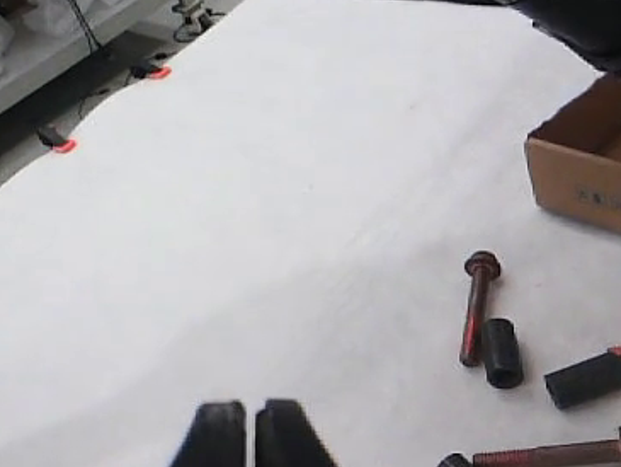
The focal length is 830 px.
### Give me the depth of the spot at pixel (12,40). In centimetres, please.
249.7 centimetres

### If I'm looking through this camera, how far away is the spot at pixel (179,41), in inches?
102.7 inches

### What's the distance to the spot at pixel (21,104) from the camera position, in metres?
2.637 metres

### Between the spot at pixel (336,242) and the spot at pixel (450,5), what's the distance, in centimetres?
29.8 centimetres

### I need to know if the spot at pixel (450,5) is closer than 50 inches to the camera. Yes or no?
Yes

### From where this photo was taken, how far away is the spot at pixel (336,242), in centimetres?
55.3 centimetres

